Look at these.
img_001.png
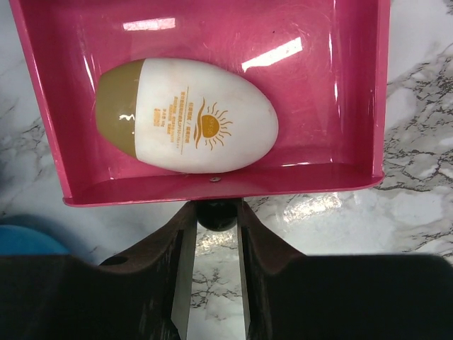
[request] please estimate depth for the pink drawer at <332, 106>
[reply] 16.1 centimeters, roughly.
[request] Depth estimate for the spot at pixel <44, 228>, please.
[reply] Around 20.6 centimeters.
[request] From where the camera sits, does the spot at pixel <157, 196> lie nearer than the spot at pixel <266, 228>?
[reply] nope
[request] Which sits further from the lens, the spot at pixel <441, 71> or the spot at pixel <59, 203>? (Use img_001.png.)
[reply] The spot at pixel <59, 203>, by depth.
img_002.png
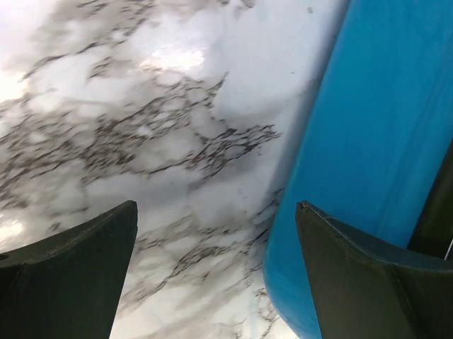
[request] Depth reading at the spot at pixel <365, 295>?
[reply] Looks like 7.5 centimeters.
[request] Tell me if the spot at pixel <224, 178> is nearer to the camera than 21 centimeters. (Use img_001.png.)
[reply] yep
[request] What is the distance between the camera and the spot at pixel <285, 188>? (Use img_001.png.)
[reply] Somewhere near 14.1 centimeters.
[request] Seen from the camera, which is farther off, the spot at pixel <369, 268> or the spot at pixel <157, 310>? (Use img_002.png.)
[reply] The farther one is the spot at pixel <157, 310>.
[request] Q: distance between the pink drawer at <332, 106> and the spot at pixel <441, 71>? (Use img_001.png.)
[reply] ~6.5 centimeters
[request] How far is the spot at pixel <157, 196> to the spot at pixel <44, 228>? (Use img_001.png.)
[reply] I'd say 12.0 centimeters.
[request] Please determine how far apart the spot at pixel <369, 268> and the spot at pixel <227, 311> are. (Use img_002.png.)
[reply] Estimated: 17.5 centimeters.
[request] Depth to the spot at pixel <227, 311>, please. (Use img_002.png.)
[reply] That's 22.1 centimeters.
